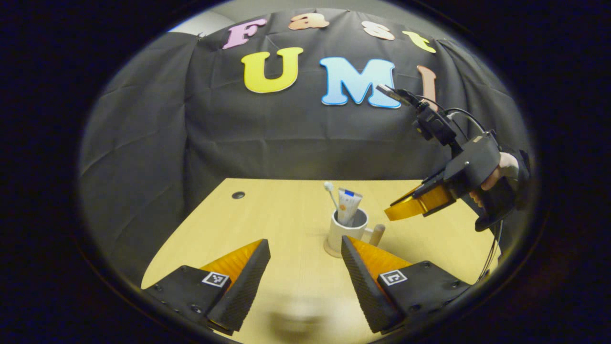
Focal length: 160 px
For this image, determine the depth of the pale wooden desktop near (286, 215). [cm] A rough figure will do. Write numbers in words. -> Forty-nine centimetres.
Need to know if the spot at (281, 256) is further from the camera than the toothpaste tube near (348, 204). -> Yes.
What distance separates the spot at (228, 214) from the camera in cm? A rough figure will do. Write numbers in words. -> Forty-eight centimetres.
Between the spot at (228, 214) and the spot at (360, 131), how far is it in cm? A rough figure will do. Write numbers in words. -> Seventy-three centimetres.
